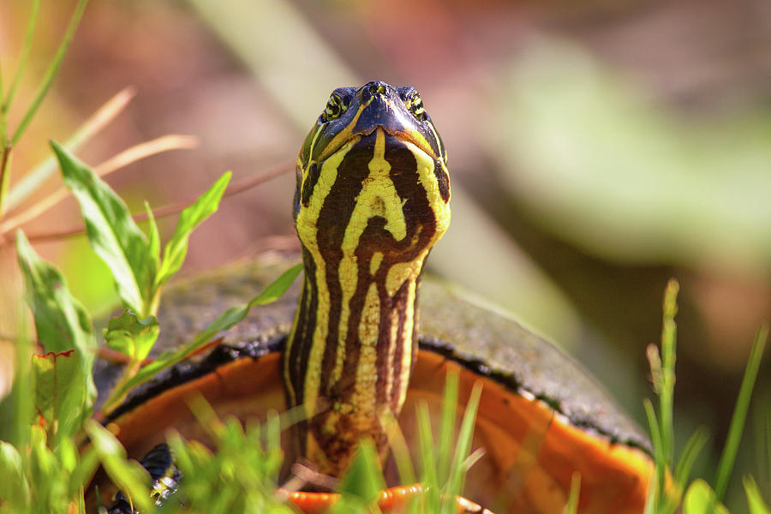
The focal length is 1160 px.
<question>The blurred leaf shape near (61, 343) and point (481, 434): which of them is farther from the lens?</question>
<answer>point (481, 434)</answer>
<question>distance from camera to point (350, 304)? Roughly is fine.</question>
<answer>34 cm</answer>
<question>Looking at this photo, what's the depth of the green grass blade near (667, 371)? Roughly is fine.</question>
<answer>29 cm</answer>
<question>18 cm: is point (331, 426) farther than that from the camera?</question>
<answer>yes</answer>
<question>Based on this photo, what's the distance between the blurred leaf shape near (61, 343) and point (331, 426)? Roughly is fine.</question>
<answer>9 cm</answer>
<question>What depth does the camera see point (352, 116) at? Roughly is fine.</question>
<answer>31 cm</answer>
